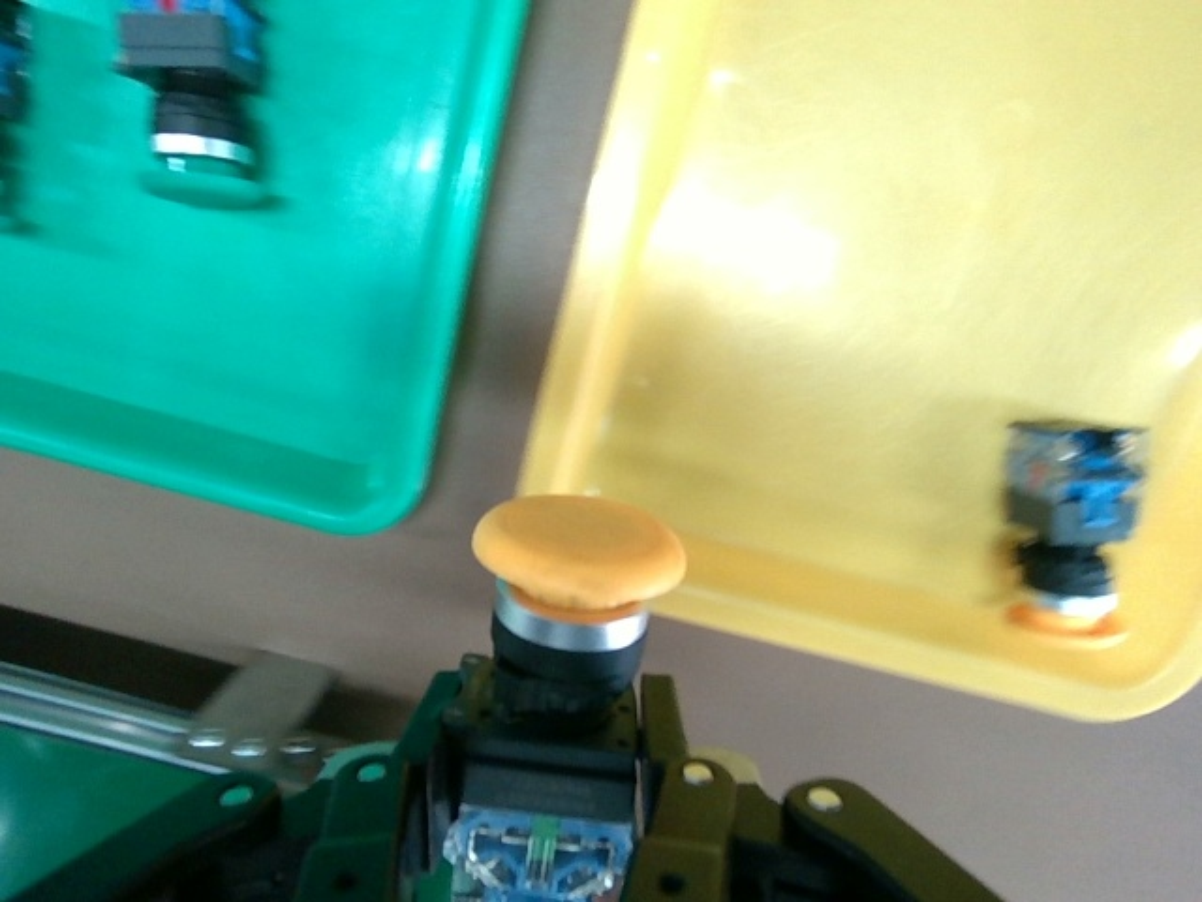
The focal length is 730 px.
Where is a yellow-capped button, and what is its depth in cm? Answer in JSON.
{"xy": [577, 553], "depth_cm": 13.4}
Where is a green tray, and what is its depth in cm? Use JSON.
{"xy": [245, 357], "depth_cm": 27.7}
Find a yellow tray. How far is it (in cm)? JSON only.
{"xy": [891, 230], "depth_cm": 25.9}
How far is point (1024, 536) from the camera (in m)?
0.283
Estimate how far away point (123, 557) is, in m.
0.300
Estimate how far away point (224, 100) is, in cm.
23.7
